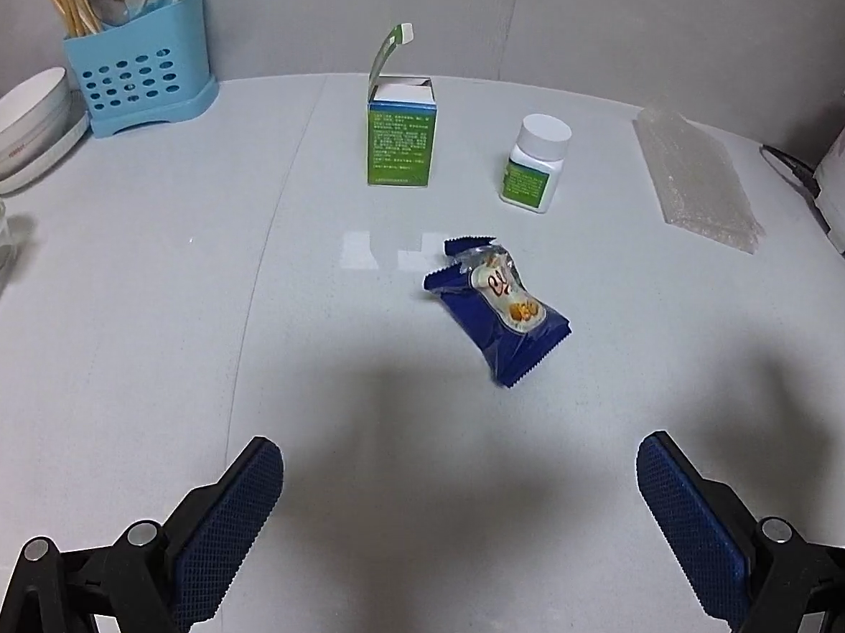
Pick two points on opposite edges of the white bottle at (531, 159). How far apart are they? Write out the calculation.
Actual span ~ 3.8 cm
Endpoints: (510, 153), (561, 169)
Apparent span = sqrt((561 - 510)**2 + (169 - 153)**2) = 53 px
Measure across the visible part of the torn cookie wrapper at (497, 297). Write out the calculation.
Actual span ~ 4.3 cm
Endpoints: (463, 327), (520, 278)
Apparent span = sqrt((520 - 463)**2 + (327 - 278)**2) = 75 px
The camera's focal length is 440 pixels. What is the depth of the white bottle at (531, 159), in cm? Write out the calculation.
Depth = focal length * actual span / apparent span = 440 * 3.8 / 53 = 31.5 cm
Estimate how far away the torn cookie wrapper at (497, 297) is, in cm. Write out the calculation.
Depth = focal length * actual span / apparent span = 440 * 4.3 / 75 = 25.2 cm
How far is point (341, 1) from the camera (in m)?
0.348
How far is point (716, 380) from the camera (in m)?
0.271
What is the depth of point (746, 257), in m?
0.350
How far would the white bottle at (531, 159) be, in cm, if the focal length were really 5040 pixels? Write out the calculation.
Depth = focal length * actual span / apparent span = 5040 * 3.8 / 53 = 361.4 cm
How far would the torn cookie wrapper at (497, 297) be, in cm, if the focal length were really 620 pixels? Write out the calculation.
Depth = focal length * actual span / apparent span = 620 * 4.3 / 75 = 35.5 cm
